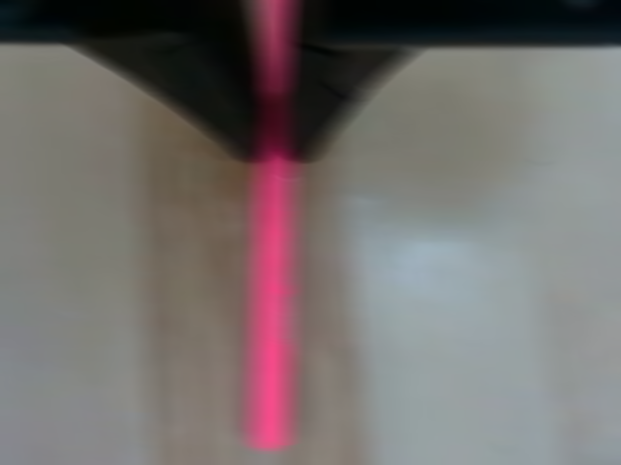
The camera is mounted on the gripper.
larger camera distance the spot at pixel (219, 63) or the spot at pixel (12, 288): spot at pixel (12, 288)
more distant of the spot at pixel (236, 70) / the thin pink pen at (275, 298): thin pink pen at (275, 298)
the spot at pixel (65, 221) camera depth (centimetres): 10.5
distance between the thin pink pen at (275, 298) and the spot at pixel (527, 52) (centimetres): 8.5
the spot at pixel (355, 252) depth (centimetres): 10.9
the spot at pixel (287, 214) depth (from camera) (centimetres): 10.6
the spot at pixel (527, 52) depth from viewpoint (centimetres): 11.6
